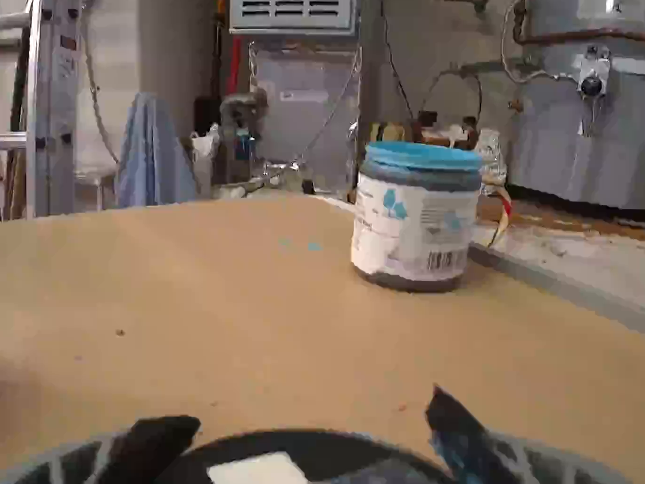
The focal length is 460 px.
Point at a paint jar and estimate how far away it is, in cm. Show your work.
Position in the image: (418, 192)
Edges: (356, 209), (473, 225)
Apparent span = √((473 − 356)² + (225 − 209)²) = 118 px
True span ≈ 6.8 cm
Depth = focal length × true span / apparent span = 460 × 6.8 / 118 = 26.5 cm
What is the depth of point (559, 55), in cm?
124.3
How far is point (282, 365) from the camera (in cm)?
19.0
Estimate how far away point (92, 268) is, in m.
0.273
